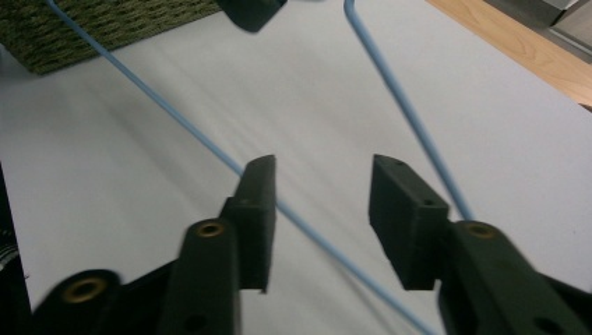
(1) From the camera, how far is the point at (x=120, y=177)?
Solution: 26 cm.
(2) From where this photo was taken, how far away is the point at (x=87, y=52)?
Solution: 32 cm.
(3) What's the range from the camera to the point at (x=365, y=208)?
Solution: 25 cm.
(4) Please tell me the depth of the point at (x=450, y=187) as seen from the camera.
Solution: 26 cm.
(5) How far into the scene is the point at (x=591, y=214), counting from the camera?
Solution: 25 cm.
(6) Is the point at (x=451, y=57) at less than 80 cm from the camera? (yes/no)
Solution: Yes.
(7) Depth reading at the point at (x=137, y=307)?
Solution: 6 cm.
